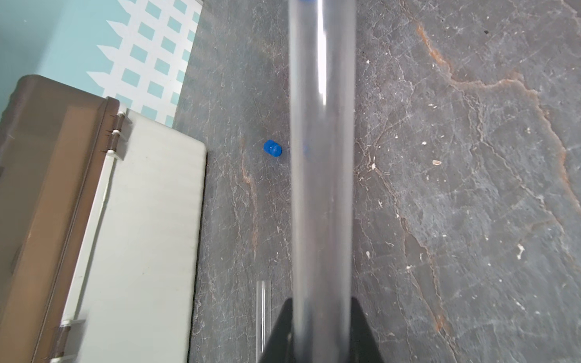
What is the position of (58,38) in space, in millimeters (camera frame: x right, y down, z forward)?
(-431, -253, 534)

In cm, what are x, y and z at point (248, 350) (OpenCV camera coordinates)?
(-4.0, 16.1, 28.6)

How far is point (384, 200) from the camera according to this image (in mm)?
217

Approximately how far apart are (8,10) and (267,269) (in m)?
0.612

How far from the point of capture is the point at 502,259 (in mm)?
153

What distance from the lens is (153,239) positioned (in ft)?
1.142

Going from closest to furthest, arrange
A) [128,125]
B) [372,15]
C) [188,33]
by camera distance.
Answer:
[372,15]
[128,125]
[188,33]

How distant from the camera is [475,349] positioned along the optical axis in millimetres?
154

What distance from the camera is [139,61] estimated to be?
62.7 cm

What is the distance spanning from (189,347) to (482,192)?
368 millimetres

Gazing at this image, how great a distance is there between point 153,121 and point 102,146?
0.075m

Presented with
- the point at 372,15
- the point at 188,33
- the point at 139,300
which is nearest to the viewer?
the point at 372,15

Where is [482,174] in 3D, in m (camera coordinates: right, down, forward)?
(0.135, -0.005, 0.169)

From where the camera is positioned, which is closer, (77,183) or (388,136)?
(388,136)

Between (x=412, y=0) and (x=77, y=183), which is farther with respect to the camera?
(x=77, y=183)

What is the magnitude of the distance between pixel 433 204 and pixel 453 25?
0.491ft

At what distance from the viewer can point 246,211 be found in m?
0.347

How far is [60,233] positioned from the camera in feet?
1.001

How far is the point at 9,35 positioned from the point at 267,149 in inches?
20.09

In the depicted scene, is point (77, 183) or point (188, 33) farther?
point (188, 33)

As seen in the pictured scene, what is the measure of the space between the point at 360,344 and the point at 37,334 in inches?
13.00

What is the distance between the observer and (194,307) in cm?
37.3

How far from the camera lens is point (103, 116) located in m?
0.346
